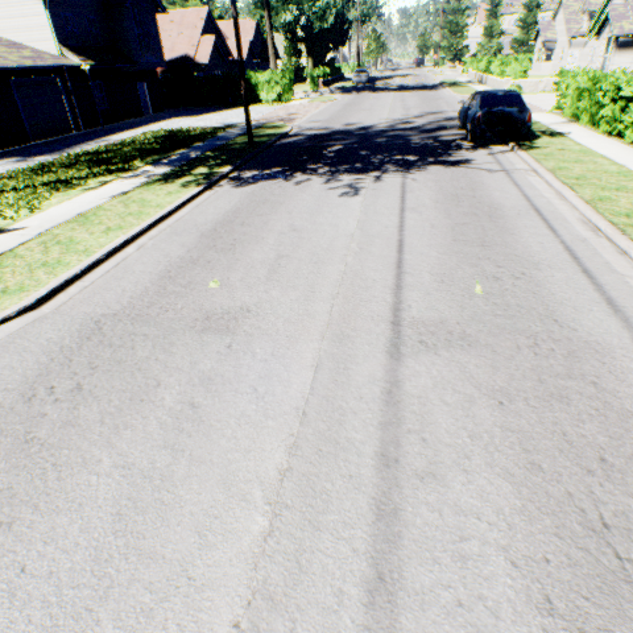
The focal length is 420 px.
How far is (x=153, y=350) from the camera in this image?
5146 mm

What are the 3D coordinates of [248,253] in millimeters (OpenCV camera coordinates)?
(-1222, -1144, 7468)

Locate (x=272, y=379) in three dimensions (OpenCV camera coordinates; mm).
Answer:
(-478, 651, 4584)

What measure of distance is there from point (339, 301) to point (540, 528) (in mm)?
3490

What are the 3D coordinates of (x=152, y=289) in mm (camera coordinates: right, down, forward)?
(-2560, -443, 6530)

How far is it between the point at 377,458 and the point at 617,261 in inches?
212

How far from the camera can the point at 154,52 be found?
2965 cm

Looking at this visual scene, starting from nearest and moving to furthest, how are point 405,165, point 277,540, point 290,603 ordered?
point 290,603, point 277,540, point 405,165

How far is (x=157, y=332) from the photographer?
546 centimetres

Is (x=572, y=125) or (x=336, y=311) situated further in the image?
(x=572, y=125)

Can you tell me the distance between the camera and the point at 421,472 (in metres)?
3.52

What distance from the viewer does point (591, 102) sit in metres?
15.8

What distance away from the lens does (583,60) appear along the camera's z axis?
130ft

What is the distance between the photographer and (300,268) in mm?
6841

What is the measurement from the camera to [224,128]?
21.4 metres

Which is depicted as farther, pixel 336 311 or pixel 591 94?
pixel 591 94

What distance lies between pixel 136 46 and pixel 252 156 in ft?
64.7

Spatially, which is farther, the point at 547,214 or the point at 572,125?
the point at 572,125

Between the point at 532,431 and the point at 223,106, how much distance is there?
36.1 m

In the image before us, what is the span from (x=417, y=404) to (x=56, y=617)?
10.2 ft

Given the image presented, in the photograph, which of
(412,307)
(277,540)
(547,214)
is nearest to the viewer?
(277,540)

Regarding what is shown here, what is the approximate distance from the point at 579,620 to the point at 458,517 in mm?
822

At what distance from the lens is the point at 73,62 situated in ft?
71.4
